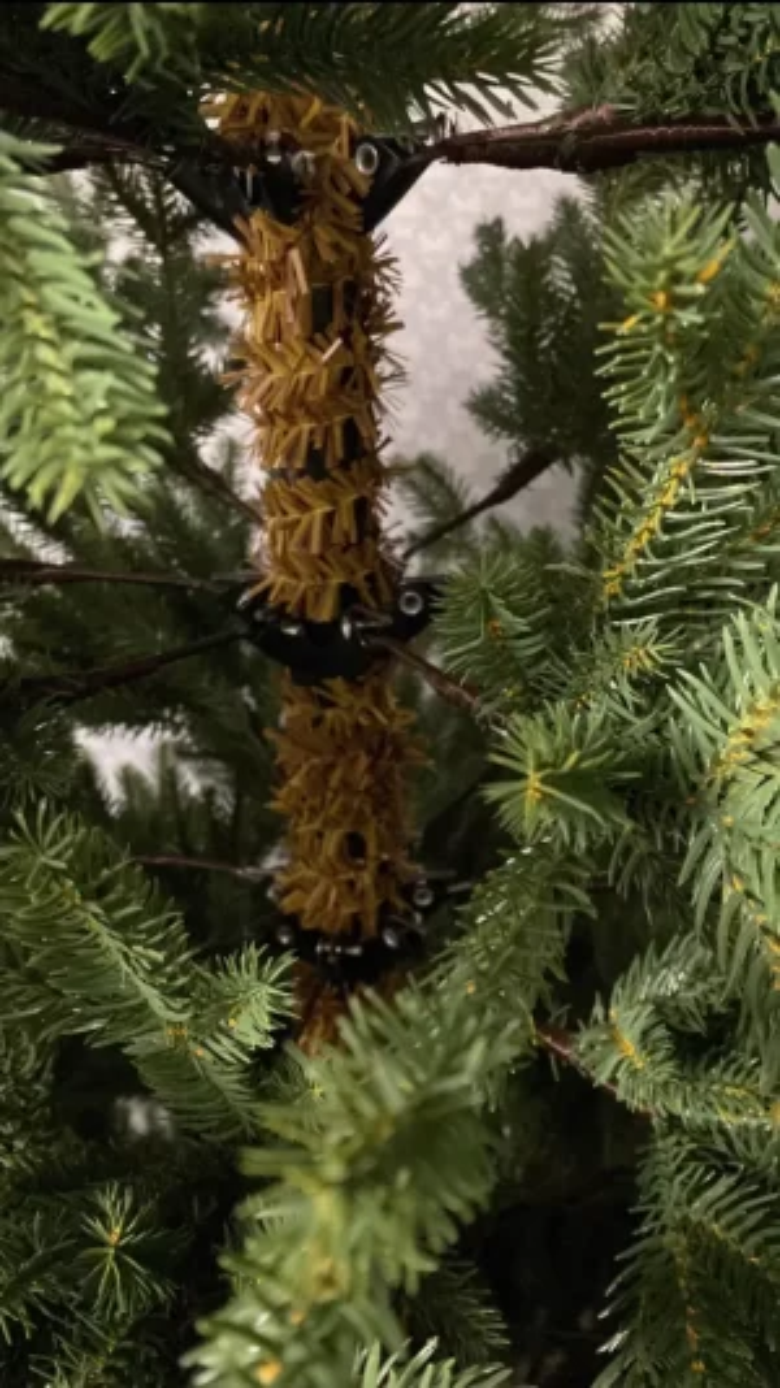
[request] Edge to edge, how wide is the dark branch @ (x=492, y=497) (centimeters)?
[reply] approximately 0.8 cm
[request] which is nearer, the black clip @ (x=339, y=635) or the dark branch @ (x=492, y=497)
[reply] the black clip
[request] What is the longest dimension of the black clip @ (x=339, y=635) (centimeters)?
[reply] approximately 7.9 cm
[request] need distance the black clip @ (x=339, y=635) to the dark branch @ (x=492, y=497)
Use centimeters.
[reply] approximately 21.4 cm
